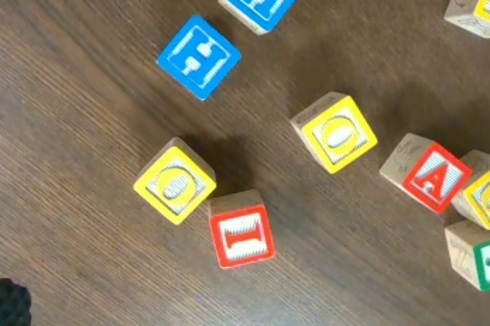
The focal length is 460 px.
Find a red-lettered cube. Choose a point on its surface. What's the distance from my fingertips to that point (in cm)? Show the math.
Where the fingertips would meet: pixel (250, 302), depth ≈ 9.5 cm
Red-lettered cube: pixel (240, 222), depth ≈ 23.6 cm
Forward = object depth - fingertip depth = 23.6 - 9.5 = 14.1 cm
Right of the fingertips ≈ -0.6 cm
Down from the fingertips ≈ 0.8 cm
Distance = √(forward² + right² + down²) = √(14.1² + (-0.6)² + 0.8²) = 14.1 cm
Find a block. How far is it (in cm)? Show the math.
Location: (177, 181)
Edge pixels: (153, 158), (198, 203)
Apparent size = √((198 - 153)² + (203 - 158)²) = 64 px
Physical size ≈ 3.2 cm
Depth = focal length × physical size / apparent size = 460 × 3.2 / 64 = 23.0 cm
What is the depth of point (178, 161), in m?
0.228
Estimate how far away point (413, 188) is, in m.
0.244
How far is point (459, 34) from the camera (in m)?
0.265
